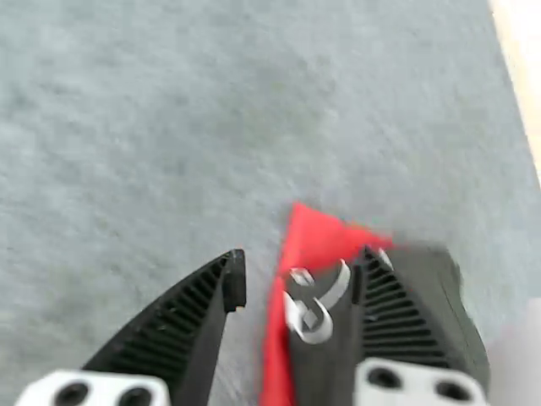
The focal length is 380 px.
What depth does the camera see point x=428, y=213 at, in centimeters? approx. 34.9 centimeters
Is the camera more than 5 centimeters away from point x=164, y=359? yes
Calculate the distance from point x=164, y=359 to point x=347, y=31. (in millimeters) approx. 336 millimeters
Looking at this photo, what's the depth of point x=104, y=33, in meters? approx. 0.266 meters
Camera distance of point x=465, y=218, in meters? approx. 0.365 meters
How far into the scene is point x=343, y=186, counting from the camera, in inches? approx. 12.6 inches
